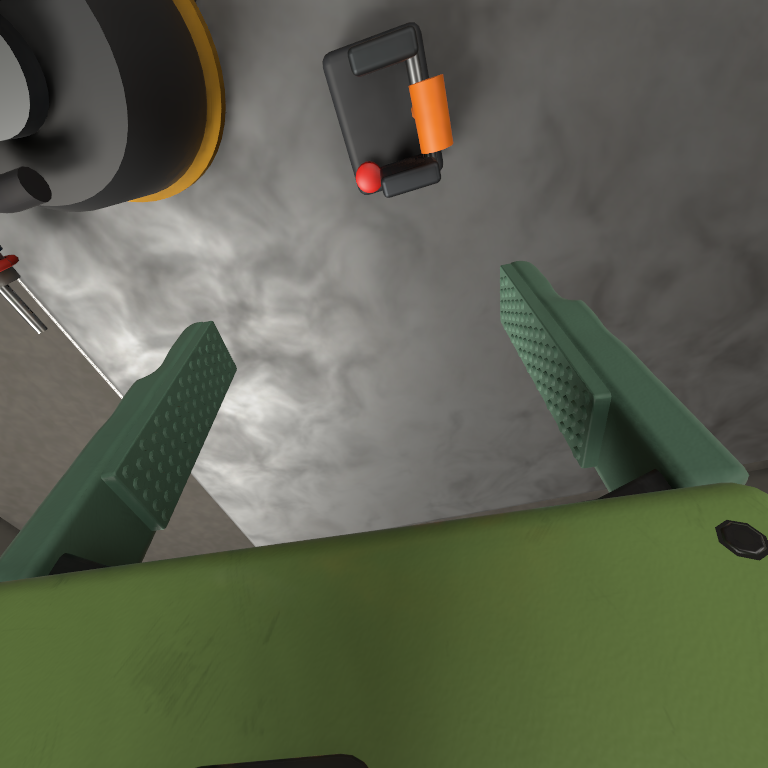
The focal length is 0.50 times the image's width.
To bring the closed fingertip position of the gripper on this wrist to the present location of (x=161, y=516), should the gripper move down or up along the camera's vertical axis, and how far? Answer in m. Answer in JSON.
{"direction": "down", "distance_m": 0.056}

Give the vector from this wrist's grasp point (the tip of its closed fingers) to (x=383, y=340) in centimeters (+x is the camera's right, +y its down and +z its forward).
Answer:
(0.9, -1.9, 24.2)

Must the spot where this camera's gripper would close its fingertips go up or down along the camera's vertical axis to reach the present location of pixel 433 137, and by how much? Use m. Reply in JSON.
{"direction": "up", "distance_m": 0.094}

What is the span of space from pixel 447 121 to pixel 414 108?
0.65 inches

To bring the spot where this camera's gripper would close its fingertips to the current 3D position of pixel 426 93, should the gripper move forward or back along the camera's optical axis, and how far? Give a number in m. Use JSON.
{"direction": "forward", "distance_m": 0.034}

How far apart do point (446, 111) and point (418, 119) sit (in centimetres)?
1.3

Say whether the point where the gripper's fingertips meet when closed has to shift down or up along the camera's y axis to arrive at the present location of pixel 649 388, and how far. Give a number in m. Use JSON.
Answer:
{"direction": "down", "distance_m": 0.024}

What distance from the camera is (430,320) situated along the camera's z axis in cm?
37.4

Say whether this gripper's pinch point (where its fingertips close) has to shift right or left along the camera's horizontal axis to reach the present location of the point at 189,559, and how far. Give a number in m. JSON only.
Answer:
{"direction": "left", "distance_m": 0.016}

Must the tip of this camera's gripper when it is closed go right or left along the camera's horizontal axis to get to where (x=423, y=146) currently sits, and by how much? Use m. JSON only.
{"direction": "right", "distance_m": 0.028}

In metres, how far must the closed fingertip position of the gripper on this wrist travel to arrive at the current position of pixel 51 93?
0.190

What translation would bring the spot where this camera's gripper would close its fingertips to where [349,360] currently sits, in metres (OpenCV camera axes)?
(-0.025, 0.000, 0.255)

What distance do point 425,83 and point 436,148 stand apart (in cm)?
2.6

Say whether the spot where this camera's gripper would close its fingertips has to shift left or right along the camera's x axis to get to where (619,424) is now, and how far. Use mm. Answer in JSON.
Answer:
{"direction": "right", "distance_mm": 54}

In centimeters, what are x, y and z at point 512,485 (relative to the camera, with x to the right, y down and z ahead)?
(16.9, 13.4, 52.5)

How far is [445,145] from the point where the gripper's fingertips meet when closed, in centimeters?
11.0

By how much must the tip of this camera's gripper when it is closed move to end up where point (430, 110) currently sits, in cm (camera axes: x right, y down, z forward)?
(3.0, -10.2, 3.8)

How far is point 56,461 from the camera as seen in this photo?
1552 millimetres

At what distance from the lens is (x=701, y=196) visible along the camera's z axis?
1.028 ft

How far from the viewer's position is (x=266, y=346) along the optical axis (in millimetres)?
387
